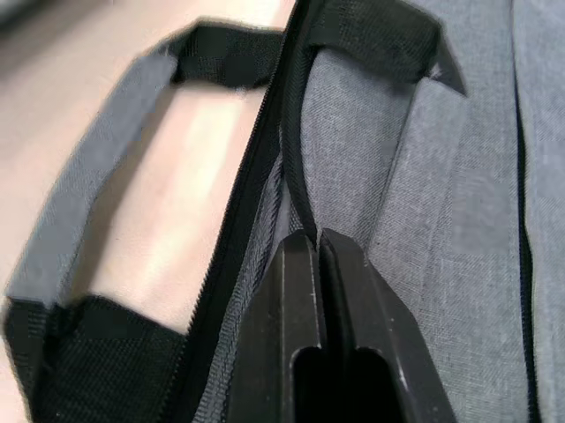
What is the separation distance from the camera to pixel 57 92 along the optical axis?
13.2 centimetres

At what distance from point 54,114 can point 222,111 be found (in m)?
0.06

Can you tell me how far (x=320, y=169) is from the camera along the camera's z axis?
112 millimetres

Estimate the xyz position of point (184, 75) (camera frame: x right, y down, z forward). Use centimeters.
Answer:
(-3.9, -5.5, 13.9)

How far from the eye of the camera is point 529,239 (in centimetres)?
11.4

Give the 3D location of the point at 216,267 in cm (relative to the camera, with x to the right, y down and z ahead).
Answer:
(-1.9, 1.7, 10.5)

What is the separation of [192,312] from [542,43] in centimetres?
19.3

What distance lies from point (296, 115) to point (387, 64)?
0.04 meters

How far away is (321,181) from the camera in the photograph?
11.0 cm

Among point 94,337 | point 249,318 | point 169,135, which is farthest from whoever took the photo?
point 169,135

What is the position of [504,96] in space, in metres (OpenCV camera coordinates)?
(0.096, -0.049, 0.145)

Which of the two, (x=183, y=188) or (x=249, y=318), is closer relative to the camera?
(x=249, y=318)

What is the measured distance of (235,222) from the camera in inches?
4.36

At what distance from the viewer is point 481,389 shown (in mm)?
93

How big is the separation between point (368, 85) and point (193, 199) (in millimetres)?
78

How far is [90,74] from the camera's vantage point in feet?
0.45

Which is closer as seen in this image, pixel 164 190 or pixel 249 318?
pixel 249 318

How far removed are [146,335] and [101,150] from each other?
6.5 centimetres

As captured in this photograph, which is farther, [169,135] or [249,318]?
[169,135]

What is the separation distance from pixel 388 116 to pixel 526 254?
0.07 m

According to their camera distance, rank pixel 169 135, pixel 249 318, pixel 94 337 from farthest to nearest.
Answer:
pixel 169 135, pixel 94 337, pixel 249 318

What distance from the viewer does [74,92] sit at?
0.13 m

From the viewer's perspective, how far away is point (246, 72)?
138mm
